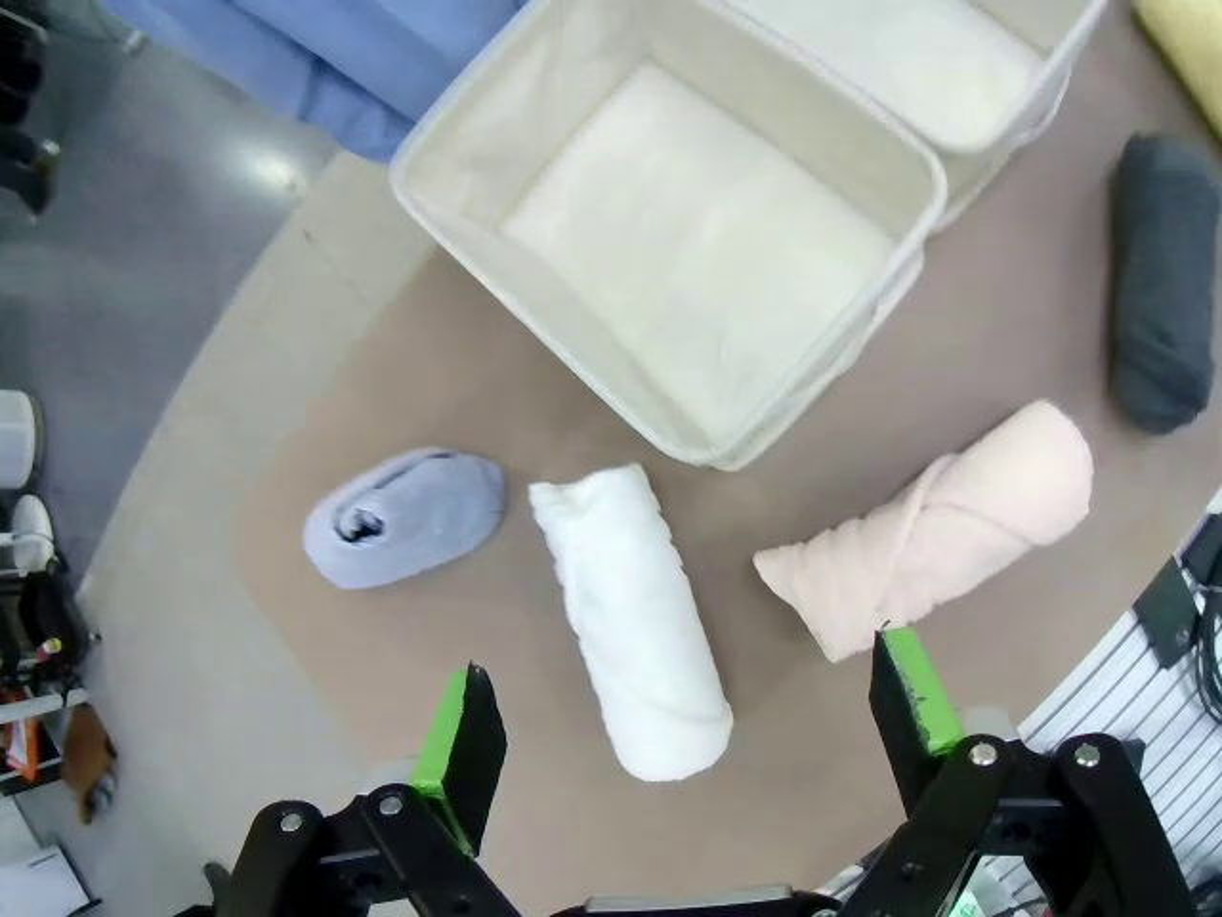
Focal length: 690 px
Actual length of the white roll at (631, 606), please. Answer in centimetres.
Somewhere around 20.7 centimetres.
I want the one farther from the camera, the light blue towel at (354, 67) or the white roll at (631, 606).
The light blue towel lies farther out.
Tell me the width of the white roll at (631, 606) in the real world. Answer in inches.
About 3.1 inches, judging by the image.
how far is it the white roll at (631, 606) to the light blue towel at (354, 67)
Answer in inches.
Looks like 20.6 inches.
